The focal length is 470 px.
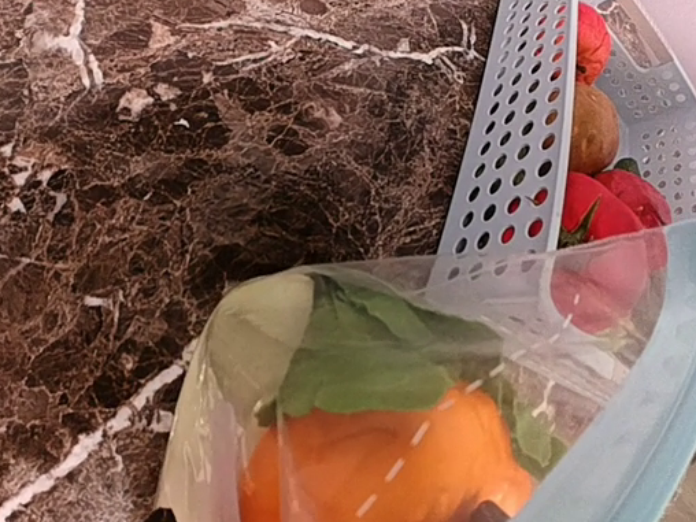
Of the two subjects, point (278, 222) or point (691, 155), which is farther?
point (691, 155)

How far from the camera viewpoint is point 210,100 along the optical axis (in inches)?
7.48

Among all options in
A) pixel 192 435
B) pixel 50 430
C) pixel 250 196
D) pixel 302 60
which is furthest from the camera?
pixel 302 60

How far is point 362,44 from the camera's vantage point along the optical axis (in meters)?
0.237

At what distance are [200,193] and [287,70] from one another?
7.6cm

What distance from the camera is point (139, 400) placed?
0.161 meters

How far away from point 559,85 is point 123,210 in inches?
7.95

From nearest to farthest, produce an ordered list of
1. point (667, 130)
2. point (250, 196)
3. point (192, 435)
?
point (192, 435) → point (250, 196) → point (667, 130)

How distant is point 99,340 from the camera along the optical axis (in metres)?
0.156

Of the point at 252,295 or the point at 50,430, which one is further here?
the point at 252,295

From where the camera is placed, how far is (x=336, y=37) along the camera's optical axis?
0.229 m

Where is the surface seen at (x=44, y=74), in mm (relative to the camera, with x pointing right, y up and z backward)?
(-122, 78, -153)

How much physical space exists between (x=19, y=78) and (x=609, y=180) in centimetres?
31.8

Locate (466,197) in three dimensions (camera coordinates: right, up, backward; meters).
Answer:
(0.061, 0.032, -0.235)

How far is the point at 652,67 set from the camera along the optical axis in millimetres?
328

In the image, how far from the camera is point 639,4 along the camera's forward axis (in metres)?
0.286

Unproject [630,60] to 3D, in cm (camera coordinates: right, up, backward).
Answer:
(24.8, 17.5, -33.4)

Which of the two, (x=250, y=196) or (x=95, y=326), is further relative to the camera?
(x=250, y=196)

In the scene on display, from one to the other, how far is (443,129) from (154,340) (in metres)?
0.189

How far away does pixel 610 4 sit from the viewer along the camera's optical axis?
29.5 centimetres

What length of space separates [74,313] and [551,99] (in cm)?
22.9

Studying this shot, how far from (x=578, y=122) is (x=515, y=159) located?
0.090 metres

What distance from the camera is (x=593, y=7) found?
0.986 feet
